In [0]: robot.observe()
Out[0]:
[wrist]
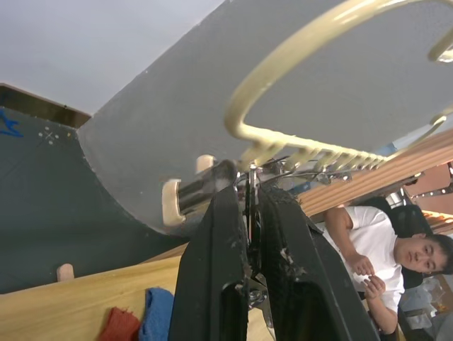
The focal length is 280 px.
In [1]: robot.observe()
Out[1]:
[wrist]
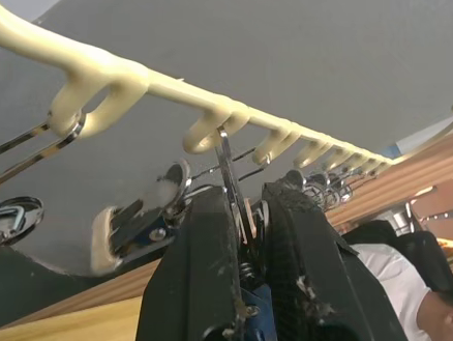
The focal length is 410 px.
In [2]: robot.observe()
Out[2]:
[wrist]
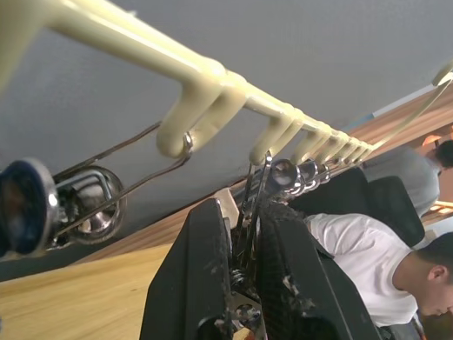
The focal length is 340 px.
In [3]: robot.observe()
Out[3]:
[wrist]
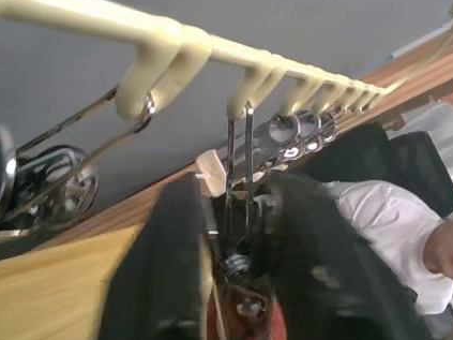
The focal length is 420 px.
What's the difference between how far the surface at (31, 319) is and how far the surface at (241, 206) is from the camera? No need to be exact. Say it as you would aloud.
Twenty centimetres
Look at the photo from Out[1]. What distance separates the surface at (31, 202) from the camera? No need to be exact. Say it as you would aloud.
Thirteen centimetres
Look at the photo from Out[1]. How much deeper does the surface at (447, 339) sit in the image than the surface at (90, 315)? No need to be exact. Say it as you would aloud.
Sixty-one centimetres
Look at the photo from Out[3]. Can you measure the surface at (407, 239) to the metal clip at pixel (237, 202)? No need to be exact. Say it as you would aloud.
One hundred fourteen centimetres
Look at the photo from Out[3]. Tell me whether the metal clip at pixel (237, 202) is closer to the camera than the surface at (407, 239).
Yep
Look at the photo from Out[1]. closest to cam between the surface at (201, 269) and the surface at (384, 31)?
The surface at (201, 269)
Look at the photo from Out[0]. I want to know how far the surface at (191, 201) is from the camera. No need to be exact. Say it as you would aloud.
Twelve centimetres
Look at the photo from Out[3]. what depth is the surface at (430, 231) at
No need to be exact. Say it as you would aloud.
One hundred thirteen centimetres
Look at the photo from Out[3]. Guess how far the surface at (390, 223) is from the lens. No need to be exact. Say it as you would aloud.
One hundred eleven centimetres
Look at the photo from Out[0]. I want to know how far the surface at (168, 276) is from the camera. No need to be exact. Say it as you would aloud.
Thirty-four centimetres
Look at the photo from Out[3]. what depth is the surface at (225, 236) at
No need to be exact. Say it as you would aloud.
Nine centimetres
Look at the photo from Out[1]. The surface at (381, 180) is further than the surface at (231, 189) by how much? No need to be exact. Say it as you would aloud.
Thirty-six centimetres
